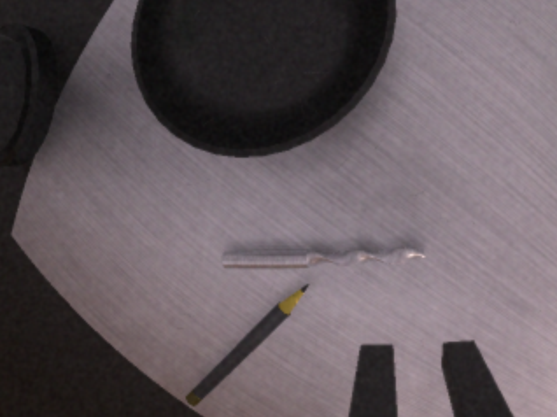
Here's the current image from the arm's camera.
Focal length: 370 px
**Depth reading at the bowl at (263,27), in cm?**
approximately 15.8 cm

**Find the distance between the pen at (246,346) and the camera. Report lengths in cm.**
approximately 18.3 cm

**How much further from the lens than the spot at (479,204) is the spot at (91,55), in cm?**
approximately 3.5 cm

**From the camera, how far is the spot at (58,412), in cm?**
approximately 25.5 cm

**Straight-line distance, the bowl at (263,27) to the pen at (246,346), in cm?**
approximately 15.4 cm

